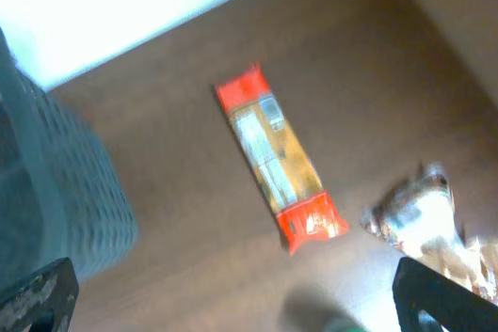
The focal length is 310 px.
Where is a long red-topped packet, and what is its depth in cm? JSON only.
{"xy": [309, 219], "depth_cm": 45.2}
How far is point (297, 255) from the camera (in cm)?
47.5
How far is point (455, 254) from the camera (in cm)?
42.2
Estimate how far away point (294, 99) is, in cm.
53.3
